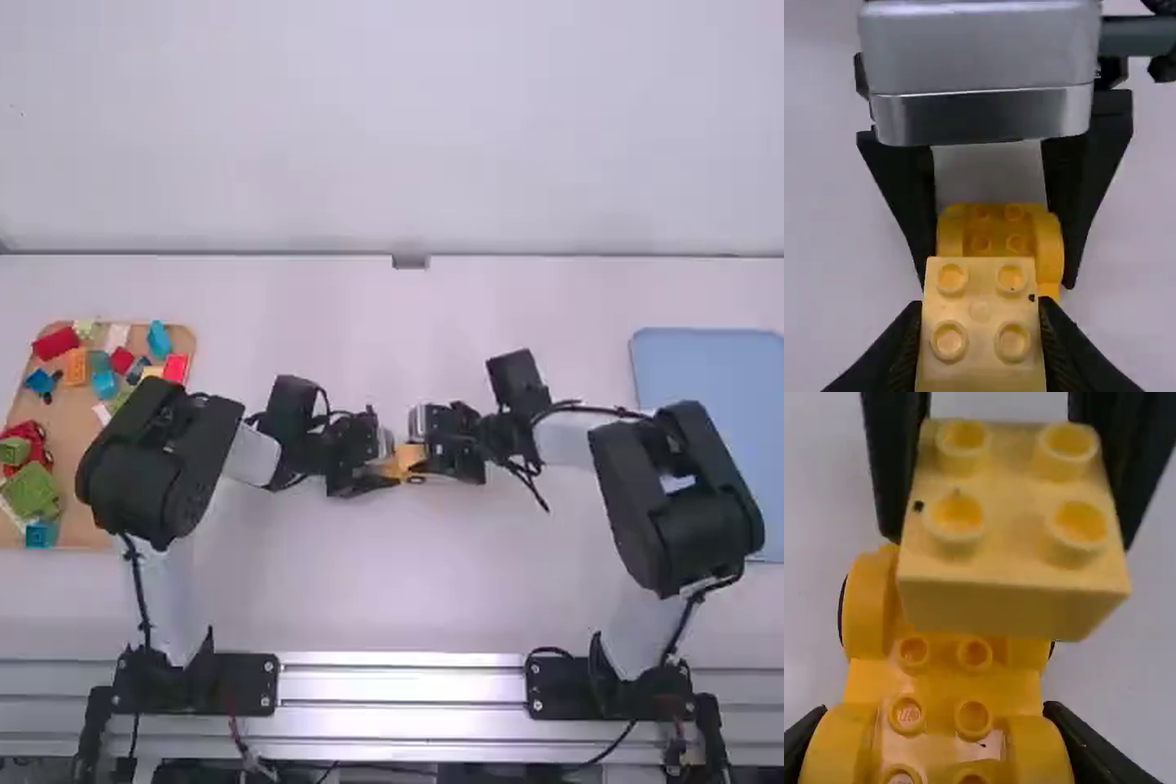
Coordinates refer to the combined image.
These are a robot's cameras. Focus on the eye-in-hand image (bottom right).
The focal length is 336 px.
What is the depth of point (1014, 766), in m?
0.068
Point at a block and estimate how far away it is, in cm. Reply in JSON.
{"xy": [1014, 599], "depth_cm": 5.2}
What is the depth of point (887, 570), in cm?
9.1
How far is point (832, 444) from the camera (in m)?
0.182
